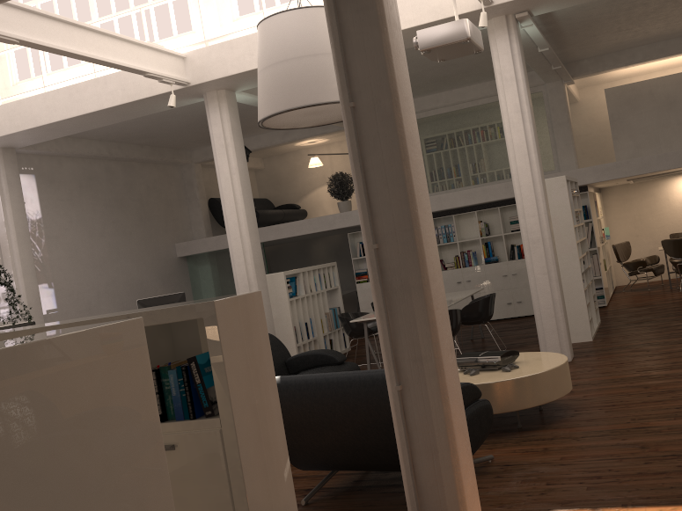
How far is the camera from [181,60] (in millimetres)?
12062

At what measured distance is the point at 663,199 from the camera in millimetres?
19796

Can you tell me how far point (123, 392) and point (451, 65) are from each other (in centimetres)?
1281

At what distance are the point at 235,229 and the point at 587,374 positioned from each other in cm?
597

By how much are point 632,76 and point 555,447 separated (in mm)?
15389

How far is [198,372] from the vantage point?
14.4 ft

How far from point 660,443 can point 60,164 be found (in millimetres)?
13536

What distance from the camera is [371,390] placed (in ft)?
19.3

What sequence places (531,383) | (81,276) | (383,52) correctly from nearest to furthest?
(383,52), (531,383), (81,276)

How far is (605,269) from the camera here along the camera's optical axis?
57.3 feet

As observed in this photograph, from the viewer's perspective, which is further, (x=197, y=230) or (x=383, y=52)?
(x=197, y=230)

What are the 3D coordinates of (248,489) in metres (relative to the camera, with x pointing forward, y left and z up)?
(4.31, 0.50, -1.28)

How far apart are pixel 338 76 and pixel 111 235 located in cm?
1342

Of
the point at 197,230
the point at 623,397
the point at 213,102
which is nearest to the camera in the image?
the point at 623,397

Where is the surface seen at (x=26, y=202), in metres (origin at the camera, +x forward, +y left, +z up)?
(15.45, 6.09, 1.03)

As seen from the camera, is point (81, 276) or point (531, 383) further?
point (81, 276)

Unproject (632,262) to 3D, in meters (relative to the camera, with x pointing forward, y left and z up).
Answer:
(18.26, -6.92, -0.17)

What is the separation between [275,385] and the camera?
4.77 metres

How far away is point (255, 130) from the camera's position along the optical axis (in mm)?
18979

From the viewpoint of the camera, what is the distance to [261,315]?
4.74 m

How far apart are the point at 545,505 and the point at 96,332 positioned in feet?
12.1

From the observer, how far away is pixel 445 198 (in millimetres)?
17034

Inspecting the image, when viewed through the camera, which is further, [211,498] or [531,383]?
[531,383]
